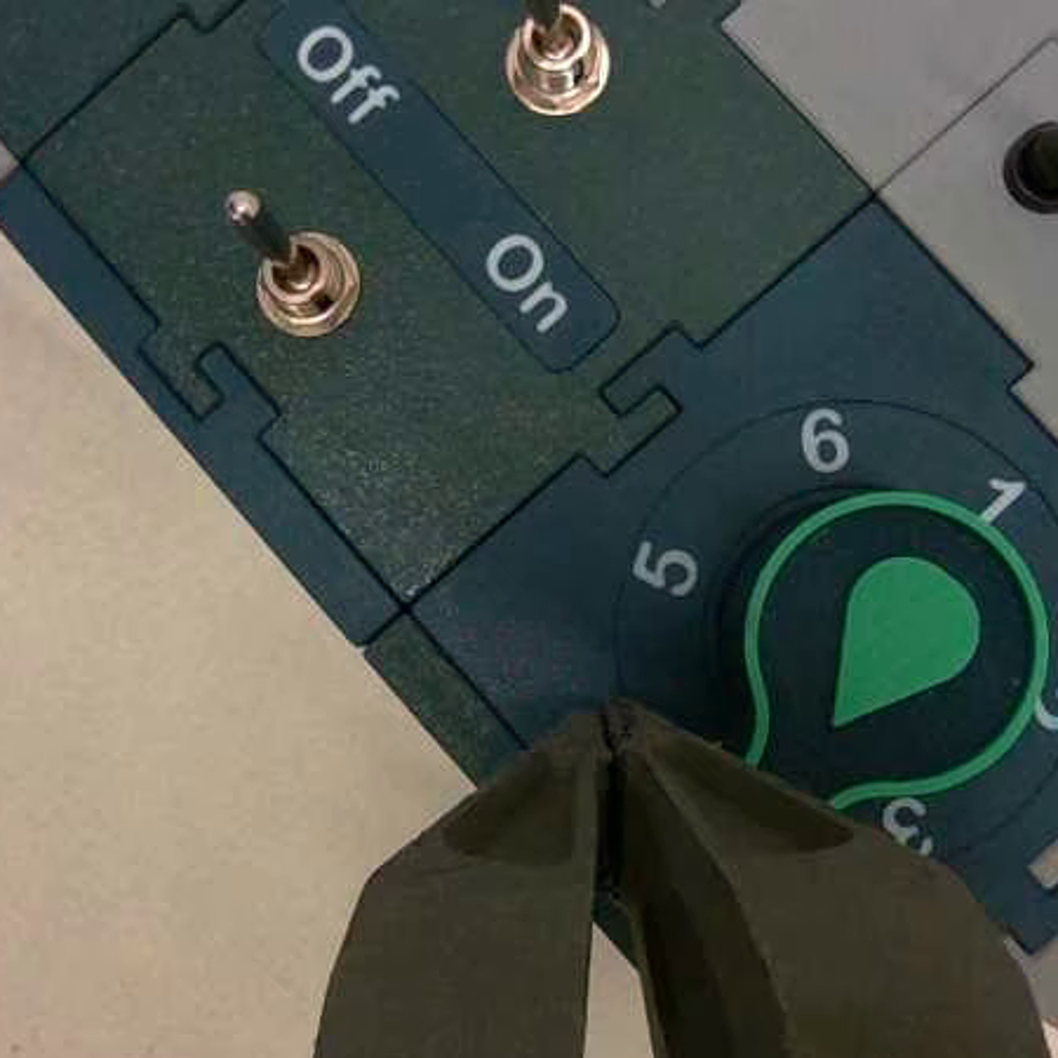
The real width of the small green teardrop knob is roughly 4cm.
